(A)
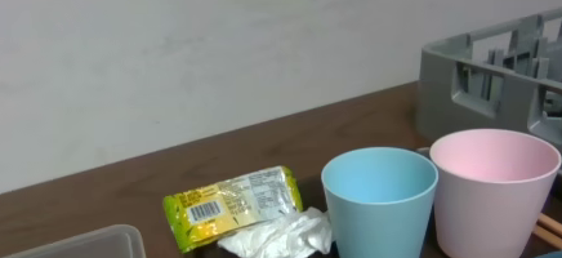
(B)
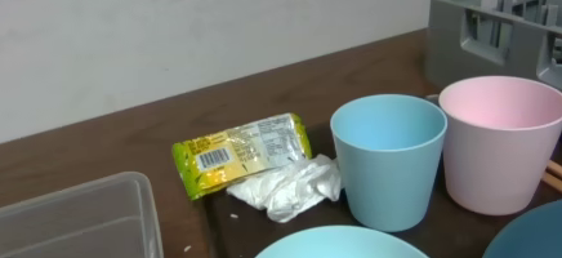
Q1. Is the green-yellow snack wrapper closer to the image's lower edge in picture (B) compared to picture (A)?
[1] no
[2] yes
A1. 1

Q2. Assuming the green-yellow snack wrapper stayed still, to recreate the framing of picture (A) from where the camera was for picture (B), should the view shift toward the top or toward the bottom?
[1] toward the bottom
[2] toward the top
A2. 2

